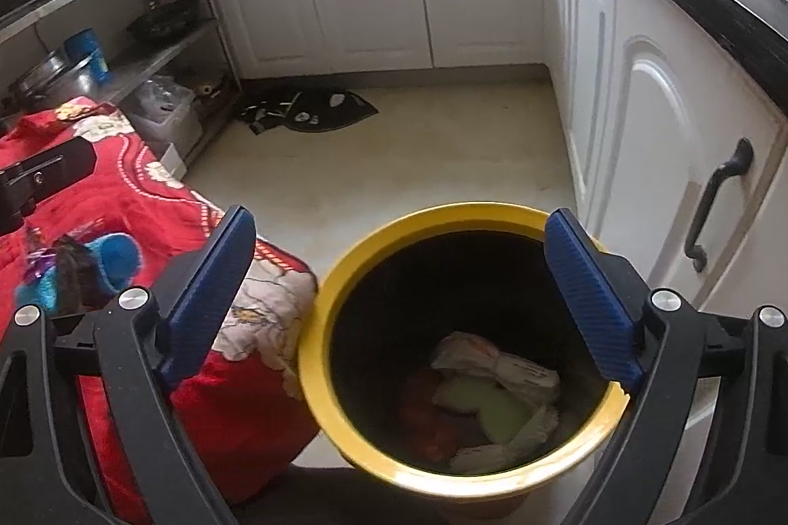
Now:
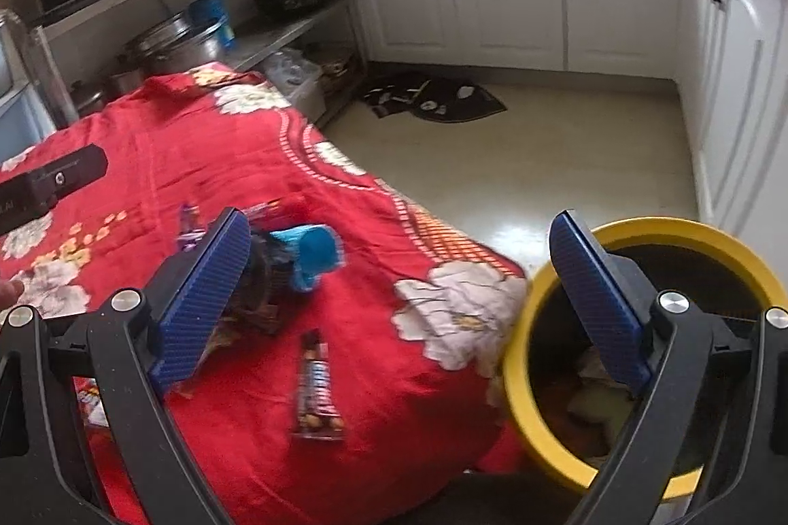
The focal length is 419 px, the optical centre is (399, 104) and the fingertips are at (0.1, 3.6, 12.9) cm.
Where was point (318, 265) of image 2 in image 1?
[125, 269]
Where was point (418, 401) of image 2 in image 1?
[208, 390]
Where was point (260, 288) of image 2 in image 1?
[74, 292]
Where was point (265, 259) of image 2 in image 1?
[74, 265]
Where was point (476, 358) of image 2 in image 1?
[257, 349]
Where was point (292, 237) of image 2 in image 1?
[95, 245]
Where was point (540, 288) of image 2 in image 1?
[335, 284]
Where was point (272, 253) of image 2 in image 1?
[78, 259]
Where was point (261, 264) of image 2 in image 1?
[72, 270]
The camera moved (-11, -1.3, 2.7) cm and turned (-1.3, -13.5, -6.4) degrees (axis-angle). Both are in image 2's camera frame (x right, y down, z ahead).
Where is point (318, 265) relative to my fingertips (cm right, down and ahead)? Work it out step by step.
Same point in image 1: (125, 269)
Lens distortion: too large to triangulate
Estimated depth: about 29.0 cm
Right of the camera: about -6.0 cm
Down from the camera: about 12.0 cm
Offset = (right, down, depth) - fingertips = (-6.0, 12.0, 29.0) - (0.1, 3.6, 12.9) = (-6.1, 8.4, 16.1) cm
Is that point where the fingertips would close? no
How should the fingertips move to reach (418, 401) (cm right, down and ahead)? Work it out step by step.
Same point in image 1: (208, 390)
Lens distortion: too large to triangulate
Estimated depth: about 21.6 cm
Right of the camera: about 1.2 cm
Down from the camera: about 18.8 cm
Offset = (right, down, depth) - fingertips = (1.2, 18.8, 21.6) - (0.1, 3.6, 12.9) = (1.1, 15.2, 8.7) cm
Is that point where the fingertips would close? no
